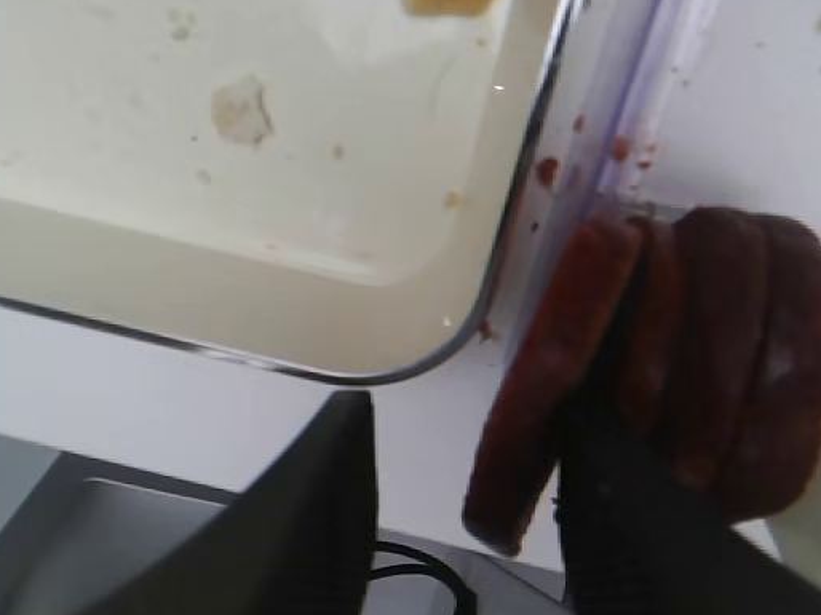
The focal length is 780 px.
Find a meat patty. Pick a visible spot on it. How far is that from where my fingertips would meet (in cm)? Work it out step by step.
Where the fingertips would meet: pixel (469, 453), depth ~ 11.9 cm
Meat patty: pixel (518, 452), depth ~ 11.8 cm
Forward = object depth - fingertip depth = 11.8 - 11.9 = -0.1 cm
Right of the fingertips ~ 0.7 cm
Down from the fingertips ~ 0.0 cm
Distance = sqrt(forward**2 + right**2 + down**2) = sqrt((-0.1)**2 + 0.7**2 + 0.0**2) = 0.7 cm
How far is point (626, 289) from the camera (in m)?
0.117
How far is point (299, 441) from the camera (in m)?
0.100
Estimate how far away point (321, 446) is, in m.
0.098
